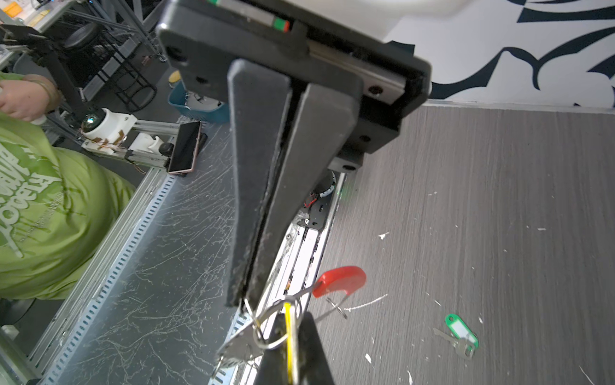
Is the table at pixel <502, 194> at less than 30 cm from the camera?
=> no
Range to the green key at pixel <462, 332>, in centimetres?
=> 37.8 cm
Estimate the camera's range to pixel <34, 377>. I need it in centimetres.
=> 46.0 cm
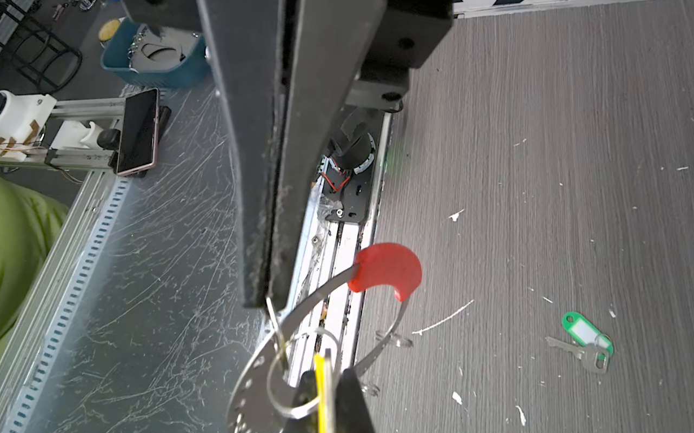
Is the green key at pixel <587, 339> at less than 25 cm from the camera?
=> no
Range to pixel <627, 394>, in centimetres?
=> 37.7 cm
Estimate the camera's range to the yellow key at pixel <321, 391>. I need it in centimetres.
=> 8.5 cm
